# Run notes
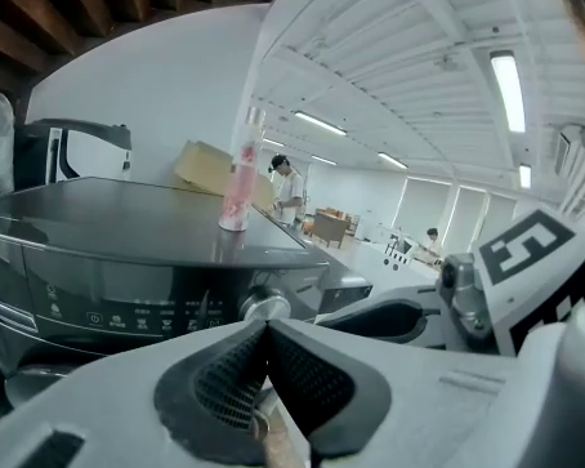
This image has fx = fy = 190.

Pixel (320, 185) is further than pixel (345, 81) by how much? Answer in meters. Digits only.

3.64

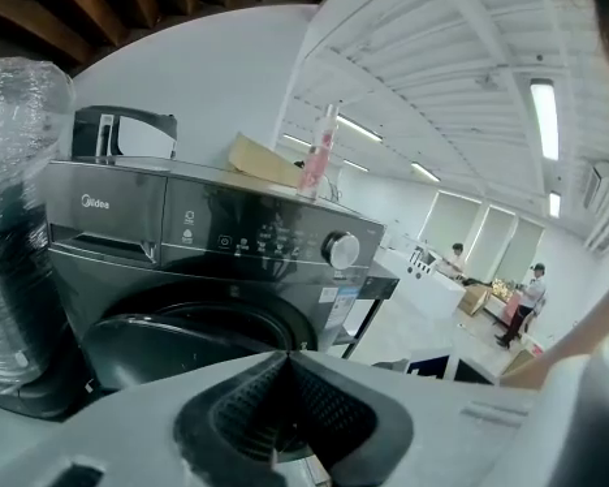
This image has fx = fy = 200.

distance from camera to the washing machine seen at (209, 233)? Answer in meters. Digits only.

0.25

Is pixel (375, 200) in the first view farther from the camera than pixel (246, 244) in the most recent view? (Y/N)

Y

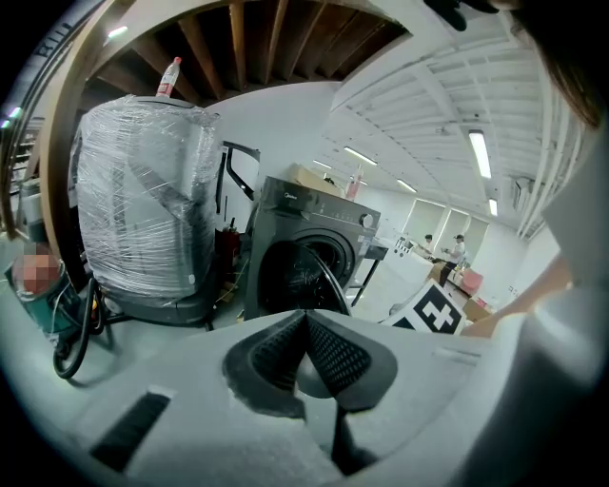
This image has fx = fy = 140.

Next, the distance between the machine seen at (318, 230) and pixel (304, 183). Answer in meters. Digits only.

0.81

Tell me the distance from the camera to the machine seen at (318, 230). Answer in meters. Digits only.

0.61

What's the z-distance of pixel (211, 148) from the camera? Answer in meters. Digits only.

0.50

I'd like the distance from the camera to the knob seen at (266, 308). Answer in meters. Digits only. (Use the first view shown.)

0.22

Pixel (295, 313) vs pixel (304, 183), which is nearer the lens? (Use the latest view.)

pixel (295, 313)

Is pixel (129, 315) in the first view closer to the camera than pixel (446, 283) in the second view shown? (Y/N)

Y

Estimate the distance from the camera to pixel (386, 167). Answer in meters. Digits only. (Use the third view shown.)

4.11

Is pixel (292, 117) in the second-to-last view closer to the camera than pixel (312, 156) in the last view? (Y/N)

N

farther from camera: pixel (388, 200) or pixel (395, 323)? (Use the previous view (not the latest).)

pixel (388, 200)

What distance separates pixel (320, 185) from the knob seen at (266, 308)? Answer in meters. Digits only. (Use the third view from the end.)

6.02

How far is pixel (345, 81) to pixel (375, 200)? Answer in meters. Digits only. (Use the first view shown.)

4.12

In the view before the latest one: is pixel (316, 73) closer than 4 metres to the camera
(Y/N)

Y

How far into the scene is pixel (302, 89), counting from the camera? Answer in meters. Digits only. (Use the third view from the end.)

2.76

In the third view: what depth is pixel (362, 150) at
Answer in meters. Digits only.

3.75

